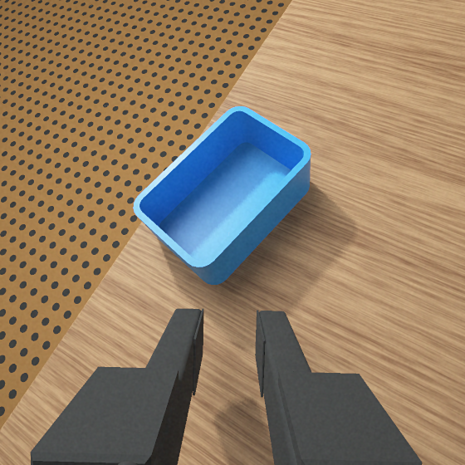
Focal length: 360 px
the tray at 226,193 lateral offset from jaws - 3 mm to the left
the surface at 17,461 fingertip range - 133 mm
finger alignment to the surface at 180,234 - 30 mm to the left, then 41 mm up
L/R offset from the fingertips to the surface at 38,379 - 108 mm to the left
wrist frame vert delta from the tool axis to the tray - 66 mm up
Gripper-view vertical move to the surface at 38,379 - down
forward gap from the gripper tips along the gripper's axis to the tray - 63 mm
